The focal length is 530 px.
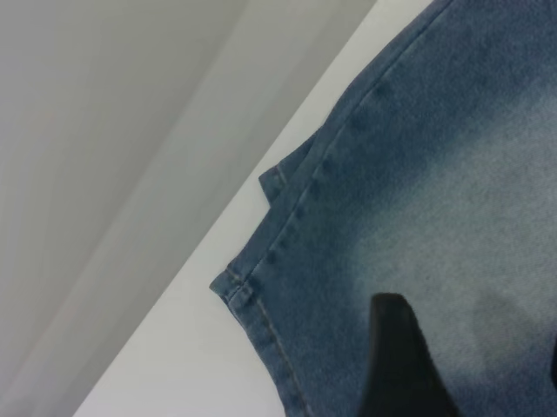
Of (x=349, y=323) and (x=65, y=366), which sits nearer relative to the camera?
(x=349, y=323)

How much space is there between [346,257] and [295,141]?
86 millimetres

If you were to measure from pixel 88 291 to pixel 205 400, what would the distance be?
0.485 feet

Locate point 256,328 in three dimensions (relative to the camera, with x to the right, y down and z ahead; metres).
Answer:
(-0.018, 0.073, 0.342)

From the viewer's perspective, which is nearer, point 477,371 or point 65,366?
point 477,371

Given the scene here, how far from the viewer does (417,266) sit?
290mm

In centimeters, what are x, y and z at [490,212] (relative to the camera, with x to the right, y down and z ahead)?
(10.5, -0.1, 27.3)

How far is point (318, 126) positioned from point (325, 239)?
0.074 m

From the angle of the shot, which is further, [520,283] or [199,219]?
[199,219]

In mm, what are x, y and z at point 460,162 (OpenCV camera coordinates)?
(93, -28, 282)

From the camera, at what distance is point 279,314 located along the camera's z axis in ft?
1.092

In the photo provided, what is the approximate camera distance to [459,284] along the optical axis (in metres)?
0.277

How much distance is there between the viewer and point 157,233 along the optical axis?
0.417 meters

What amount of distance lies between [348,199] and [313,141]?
0.154ft

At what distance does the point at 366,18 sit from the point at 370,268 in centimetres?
15.4

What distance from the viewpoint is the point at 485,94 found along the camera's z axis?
27.8cm

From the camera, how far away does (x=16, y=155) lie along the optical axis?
13.91 inches

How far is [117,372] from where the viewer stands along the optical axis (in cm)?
40.8

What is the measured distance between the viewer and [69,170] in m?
0.379

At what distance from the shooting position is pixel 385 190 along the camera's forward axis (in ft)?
0.986

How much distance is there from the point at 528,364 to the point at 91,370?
348 millimetres
